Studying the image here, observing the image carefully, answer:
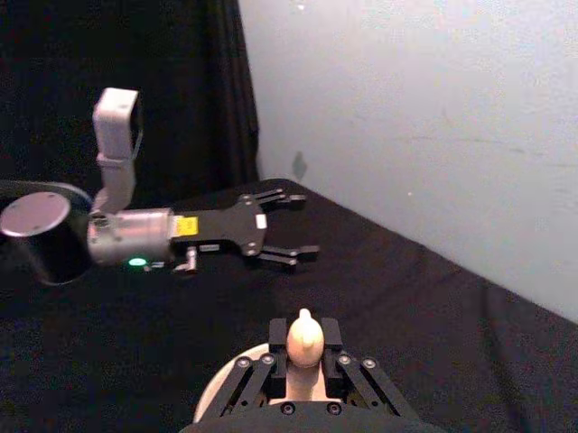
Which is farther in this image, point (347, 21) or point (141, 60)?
point (141, 60)

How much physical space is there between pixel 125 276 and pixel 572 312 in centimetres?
58.5

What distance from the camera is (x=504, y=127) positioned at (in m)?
0.405

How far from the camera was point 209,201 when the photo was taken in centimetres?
81.0

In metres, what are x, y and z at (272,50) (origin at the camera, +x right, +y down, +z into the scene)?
(-0.033, -0.376, 0.797)

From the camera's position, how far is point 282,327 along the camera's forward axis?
0.149 meters

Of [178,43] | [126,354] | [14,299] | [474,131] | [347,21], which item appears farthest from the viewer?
[178,43]

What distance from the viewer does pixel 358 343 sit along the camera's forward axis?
0.386 meters

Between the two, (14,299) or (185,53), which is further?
(185,53)

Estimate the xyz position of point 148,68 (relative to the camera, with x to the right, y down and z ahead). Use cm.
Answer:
(-32.9, -35.4, 83.9)

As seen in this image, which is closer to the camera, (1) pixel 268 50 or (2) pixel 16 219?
(2) pixel 16 219

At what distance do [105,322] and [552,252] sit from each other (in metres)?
0.538

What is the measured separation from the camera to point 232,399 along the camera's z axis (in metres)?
0.115

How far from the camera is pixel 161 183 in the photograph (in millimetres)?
941

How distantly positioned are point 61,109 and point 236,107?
398mm

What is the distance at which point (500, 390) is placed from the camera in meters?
0.321

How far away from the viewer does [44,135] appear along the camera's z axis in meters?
0.779

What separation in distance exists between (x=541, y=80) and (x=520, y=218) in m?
0.154

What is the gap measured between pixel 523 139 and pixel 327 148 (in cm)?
38.0

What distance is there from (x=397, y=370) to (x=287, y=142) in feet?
2.014

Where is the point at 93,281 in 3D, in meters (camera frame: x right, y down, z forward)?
(-0.290, 0.098, 0.529)

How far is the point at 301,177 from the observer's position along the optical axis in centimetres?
84.5

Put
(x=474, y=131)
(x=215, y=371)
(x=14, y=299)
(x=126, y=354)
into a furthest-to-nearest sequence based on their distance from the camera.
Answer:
(x=14, y=299) > (x=474, y=131) > (x=126, y=354) > (x=215, y=371)
